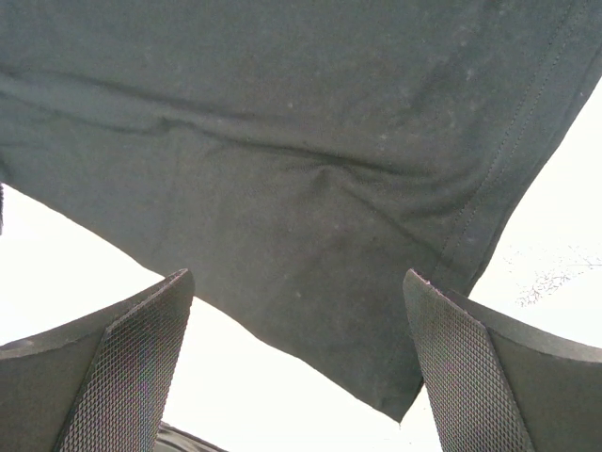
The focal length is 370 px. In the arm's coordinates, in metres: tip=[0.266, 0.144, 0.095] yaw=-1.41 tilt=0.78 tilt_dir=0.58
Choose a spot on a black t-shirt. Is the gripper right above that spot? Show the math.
Black t-shirt: at (299, 151)
Going straight down, the gripper lands at: (351, 239)
Offset right in the image ≈ -0.033 m
Offset up in the image ≈ 0.053 m
Image right, in the arm's axes = (cos(yaw), sin(yaw)) = (cos(-1.41), sin(-1.41)) = (0.160, -0.987)
Image up, in the arm's axes = (-sin(yaw), cos(yaw)) = (0.987, 0.160)
Move = offset right × image right + offset up × image up = -0.033 × (0.160, -0.987) + 0.053 × (0.987, 0.160) = (0.047, 0.041) m
New position = tip + move = (0.266, 0.144) + (0.047, 0.041) = (0.313, 0.185) m
Length of the move = √(0.047² + 0.041²) = 0.062 m
Lined up (within 0.02 m)? 0.062 ≥ 0.02, so no
